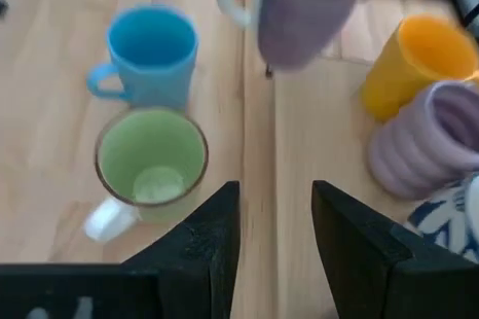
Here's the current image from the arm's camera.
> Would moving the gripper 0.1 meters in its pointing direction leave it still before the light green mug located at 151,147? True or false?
True.
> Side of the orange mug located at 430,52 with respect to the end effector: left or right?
right
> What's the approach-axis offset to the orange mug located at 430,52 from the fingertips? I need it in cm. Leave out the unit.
27.5
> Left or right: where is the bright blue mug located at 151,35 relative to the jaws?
left
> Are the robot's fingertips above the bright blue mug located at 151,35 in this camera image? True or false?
False.
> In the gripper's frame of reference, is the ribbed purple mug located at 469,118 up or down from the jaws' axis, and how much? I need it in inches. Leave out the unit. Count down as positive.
1.6
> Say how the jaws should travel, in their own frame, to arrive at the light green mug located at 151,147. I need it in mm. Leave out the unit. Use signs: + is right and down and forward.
-104, 68, 201
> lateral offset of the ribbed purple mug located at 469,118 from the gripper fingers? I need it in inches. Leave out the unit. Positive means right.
7.9
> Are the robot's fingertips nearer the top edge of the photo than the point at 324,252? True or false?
True.
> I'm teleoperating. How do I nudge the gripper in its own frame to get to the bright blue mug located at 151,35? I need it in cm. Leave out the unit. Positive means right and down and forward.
-11.8, -3.0, 28.6
